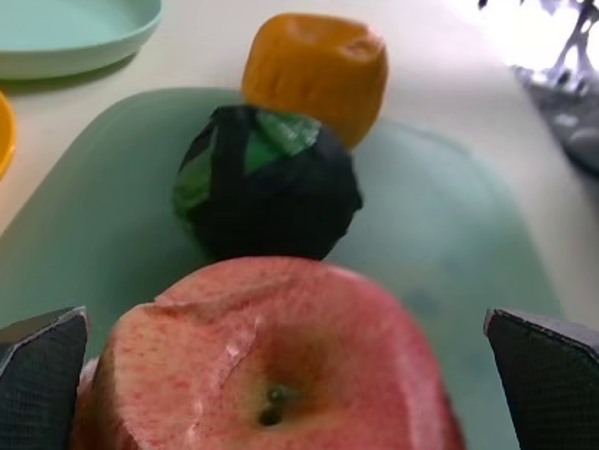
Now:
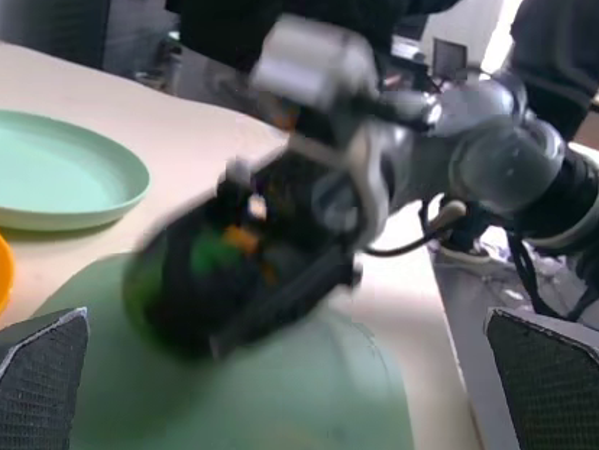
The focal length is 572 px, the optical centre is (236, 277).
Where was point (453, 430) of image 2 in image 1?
[585, 242]
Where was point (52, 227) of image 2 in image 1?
[55, 71]
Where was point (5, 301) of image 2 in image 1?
[7, 160]
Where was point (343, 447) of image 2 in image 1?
[459, 278]
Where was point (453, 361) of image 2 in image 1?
[565, 163]
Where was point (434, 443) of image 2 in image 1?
[566, 260]
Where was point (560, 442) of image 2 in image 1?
on the gripper
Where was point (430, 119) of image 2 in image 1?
out of view
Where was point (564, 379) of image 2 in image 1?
on the gripper
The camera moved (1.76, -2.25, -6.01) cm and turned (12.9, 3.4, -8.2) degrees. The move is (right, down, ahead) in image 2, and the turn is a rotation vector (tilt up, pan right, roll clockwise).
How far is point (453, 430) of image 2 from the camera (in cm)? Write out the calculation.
Same point in image 1: (585, 242)
Lens distortion: small
Without the rotation = (585, 242) rotated by (-12.9, -3.4, 8.2) degrees = (539, 418)
Disparity in x = 539 - 453 = 86 px
Pixels from centre = 539 - 236 = 303 px
Depth = (focal length * move right - pixels from centre * move ahead) / disparity = (572 * 1.76 - 303 * (-6.01)) / 86 = (1006.72 - (-1821.03)) / 86 = 2827.75 / 86 = 32.9 cm
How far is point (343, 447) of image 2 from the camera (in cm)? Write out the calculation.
Same point in image 1: (459, 278)
Lens distortion: small
Without the rotation = (459, 278) rotated by (-12.9, -3.4, 8.2) degrees = (415, 437)
Disparity in x = 415 - 343 = 72 px
Pixels from centre = 415 - 236 = 179 px
Depth = (focal length * move right - pixels from centre * move ahead) / disparity = (572 * 1.76 - 179 * (-6.01)) / 72 = (1006.72 - (-1075.79)) / 72 = 2082.51 / 72 = 28.9 cm
